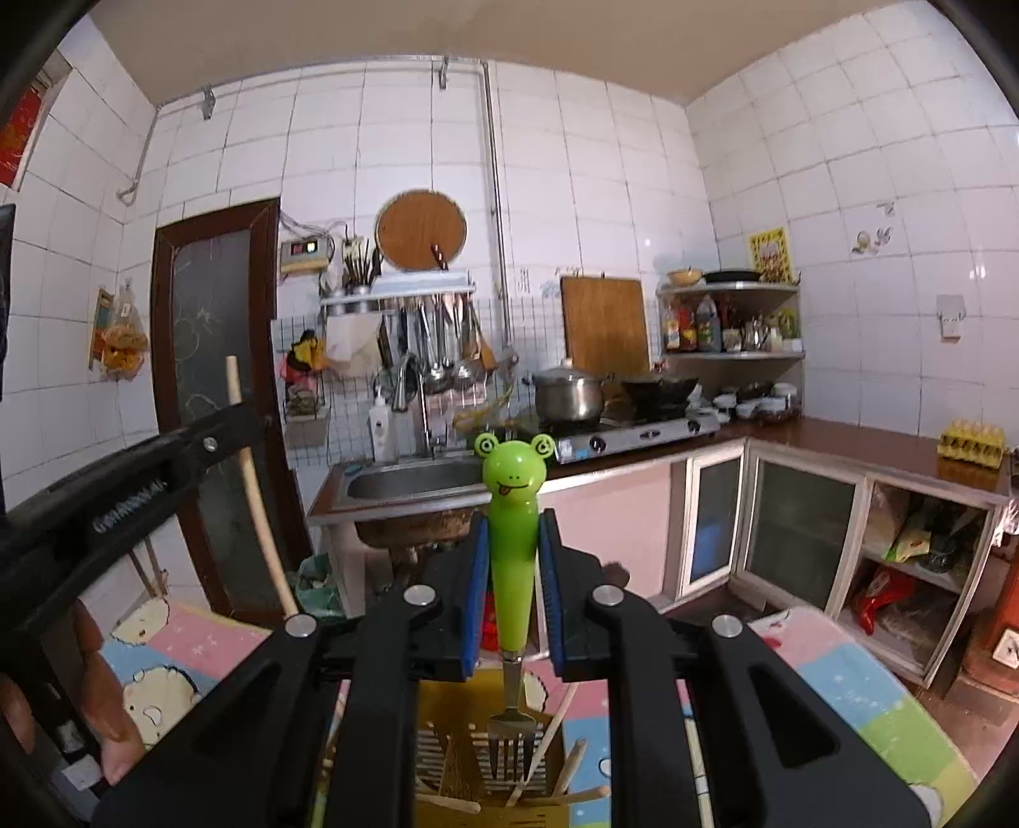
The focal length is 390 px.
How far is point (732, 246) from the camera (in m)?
1.83
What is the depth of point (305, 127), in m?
1.22
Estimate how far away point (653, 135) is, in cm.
175.1
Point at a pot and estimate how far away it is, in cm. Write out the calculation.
Position in the image: (567, 395)
Endpoints: (535, 408), (604, 379)
Size in the image = √((604 − 535)² + (408 − 379)²) = 75 px
True size ≈ 26.1 cm
Depth = focal length × true size ÷ size in the image = 390 × 26.1 ÷ 75 = 135.7 cm
